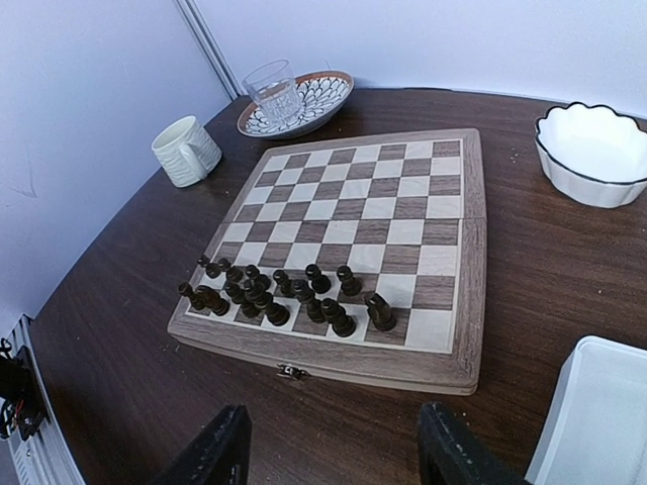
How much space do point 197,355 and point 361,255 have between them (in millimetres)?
190

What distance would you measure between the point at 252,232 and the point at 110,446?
0.29 metres

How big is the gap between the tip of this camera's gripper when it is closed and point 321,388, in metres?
0.17

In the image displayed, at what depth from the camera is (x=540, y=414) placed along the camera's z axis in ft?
0.60

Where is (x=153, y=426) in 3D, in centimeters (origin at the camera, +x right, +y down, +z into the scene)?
(-17.2, 18.3, 27.1)

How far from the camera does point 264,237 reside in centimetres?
35.1

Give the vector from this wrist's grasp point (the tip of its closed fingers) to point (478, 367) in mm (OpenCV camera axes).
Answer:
(97, 29, 108)

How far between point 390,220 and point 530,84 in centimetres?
34.0

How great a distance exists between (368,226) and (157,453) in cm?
29.6

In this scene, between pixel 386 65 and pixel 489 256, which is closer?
pixel 489 256

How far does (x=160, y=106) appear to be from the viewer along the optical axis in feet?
2.18

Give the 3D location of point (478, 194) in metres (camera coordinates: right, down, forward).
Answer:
(0.138, -0.042, 0.293)

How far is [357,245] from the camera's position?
30.3cm

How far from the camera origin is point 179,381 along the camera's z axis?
0.30 meters

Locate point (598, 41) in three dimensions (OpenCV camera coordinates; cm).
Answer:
(35.6, -26.1, 29.9)

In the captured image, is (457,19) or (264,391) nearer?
(264,391)

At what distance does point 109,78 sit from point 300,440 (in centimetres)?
72.6

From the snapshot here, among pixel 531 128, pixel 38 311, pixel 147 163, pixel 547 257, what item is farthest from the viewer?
pixel 147 163

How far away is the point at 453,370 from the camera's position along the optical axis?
20.5 cm

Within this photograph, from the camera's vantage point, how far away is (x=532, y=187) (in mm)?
307

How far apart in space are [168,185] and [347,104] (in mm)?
351

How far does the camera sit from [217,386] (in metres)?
0.28

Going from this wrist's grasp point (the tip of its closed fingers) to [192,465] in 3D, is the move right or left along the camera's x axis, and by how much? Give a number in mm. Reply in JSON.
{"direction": "left", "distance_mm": 31}

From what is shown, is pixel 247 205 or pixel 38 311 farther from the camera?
pixel 38 311

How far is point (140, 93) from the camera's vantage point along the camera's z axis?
61.9 cm

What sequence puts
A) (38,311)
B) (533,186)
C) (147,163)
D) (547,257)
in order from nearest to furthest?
1. (547,257)
2. (533,186)
3. (38,311)
4. (147,163)

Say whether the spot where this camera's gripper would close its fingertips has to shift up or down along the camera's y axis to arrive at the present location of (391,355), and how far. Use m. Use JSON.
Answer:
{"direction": "down", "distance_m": 0.026}
